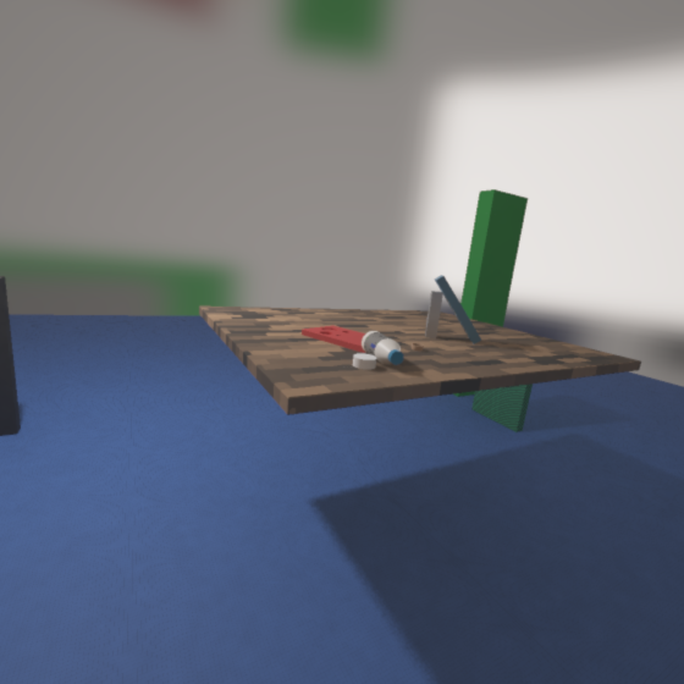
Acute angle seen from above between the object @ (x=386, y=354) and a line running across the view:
72°
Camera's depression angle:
13°
